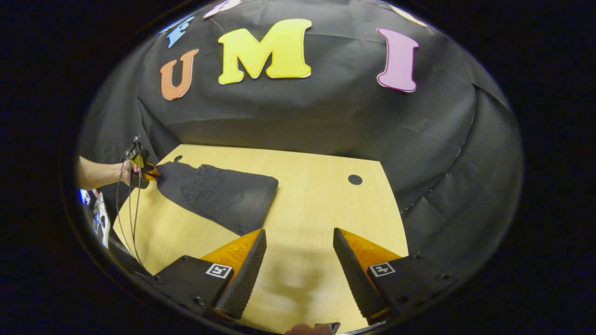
| deeper of the surface at column 277, row 177 and the wooden table near column 307, row 204 | The surface at column 277, row 177. |
| range to the surface at column 188, row 183 | 0.46 m. |
| range to the surface at column 294, row 249 | 0.34 m. |
| depth of the surface at column 370, row 198 | 0.47 m. |
| camera proximity the surface at column 263, row 274 vs the surface at column 300, row 170 | The surface at column 263, row 274. |
